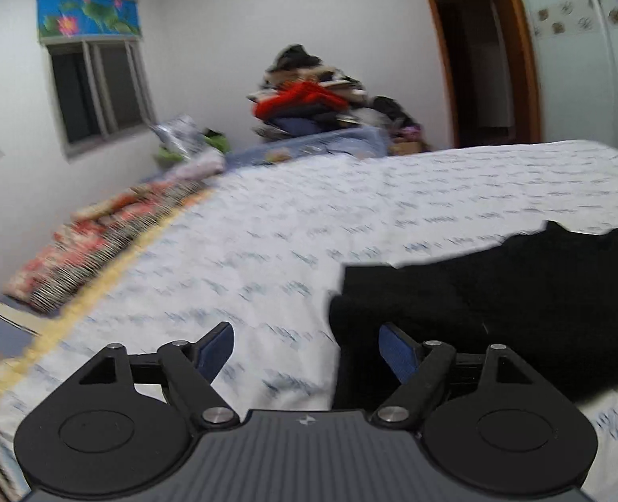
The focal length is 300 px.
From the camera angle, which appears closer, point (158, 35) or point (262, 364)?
point (262, 364)

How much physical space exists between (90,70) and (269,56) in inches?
67.75

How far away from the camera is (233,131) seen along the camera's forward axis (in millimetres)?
2908

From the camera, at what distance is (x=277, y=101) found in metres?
2.143

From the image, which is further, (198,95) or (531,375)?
(198,95)

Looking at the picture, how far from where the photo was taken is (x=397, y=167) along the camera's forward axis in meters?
0.703

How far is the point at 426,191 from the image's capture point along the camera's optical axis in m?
0.524

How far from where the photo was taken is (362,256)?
0.368 metres

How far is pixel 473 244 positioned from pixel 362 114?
2305mm

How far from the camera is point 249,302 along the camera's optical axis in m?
0.327

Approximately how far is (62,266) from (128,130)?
206.3cm

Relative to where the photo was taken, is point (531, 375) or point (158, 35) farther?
point (158, 35)

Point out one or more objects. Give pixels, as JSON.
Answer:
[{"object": "pants", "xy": [508, 309]}]

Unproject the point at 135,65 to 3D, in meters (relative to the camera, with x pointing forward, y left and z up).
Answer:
(2.169, 1.712, 1.840)

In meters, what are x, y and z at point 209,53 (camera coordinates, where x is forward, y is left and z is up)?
(2.498, 1.027, 2.062)

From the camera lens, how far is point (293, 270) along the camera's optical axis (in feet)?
1.214

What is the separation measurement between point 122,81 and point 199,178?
6.162 ft

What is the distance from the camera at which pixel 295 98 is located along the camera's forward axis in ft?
6.751
